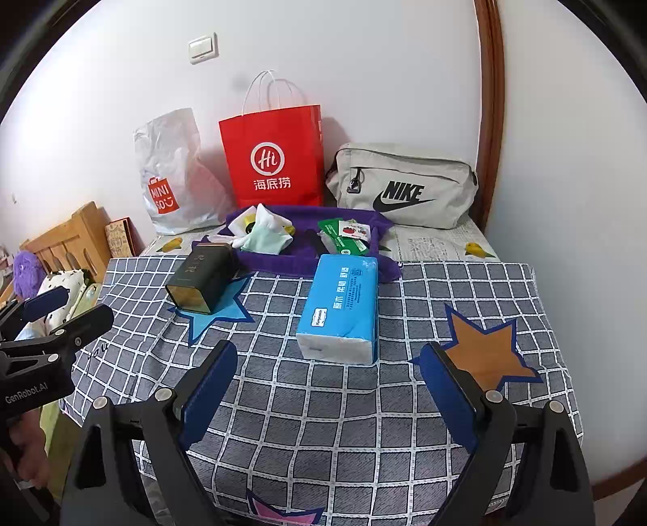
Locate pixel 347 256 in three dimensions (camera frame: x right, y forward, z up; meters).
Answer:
(0.029, 0.375, 0.029)

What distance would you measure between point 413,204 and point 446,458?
49.2 centimetres

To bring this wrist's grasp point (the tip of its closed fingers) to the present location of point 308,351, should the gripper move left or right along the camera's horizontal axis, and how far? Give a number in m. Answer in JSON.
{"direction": "left", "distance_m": 0.025}

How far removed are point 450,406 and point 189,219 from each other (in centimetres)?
66.1

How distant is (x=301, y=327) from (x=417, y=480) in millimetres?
220

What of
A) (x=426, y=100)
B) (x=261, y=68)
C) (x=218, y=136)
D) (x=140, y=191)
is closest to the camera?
(x=261, y=68)

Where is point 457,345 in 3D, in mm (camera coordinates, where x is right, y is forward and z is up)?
(178, 301, -97)

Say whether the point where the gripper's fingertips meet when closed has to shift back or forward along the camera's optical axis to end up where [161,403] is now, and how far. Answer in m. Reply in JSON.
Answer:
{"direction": "back", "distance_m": 0.068}

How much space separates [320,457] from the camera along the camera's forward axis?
0.198 meters

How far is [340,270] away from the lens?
1.149 ft

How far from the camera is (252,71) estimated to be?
48.0 cm

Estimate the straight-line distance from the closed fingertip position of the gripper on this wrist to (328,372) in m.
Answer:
0.180

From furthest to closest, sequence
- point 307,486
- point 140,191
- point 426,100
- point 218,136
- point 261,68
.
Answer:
point 140,191 → point 218,136 → point 426,100 → point 261,68 → point 307,486

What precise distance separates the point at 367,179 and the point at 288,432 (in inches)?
20.10

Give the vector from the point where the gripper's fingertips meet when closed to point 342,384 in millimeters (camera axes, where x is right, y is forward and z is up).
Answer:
(15, 147, -94)

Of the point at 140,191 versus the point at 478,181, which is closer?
the point at 478,181

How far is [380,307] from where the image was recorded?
0.368m

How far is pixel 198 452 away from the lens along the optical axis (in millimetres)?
200

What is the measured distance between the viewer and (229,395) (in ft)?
0.875

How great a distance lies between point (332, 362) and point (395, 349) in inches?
3.33

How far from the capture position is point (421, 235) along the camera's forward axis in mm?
524

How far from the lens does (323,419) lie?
244 millimetres

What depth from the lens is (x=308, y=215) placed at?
58.2 centimetres

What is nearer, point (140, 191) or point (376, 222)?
point (376, 222)

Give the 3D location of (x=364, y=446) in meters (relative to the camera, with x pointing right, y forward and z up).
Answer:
(0.035, 0.201, -0.169)

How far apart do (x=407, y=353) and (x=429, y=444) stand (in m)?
0.124

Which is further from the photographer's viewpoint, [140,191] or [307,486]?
[140,191]
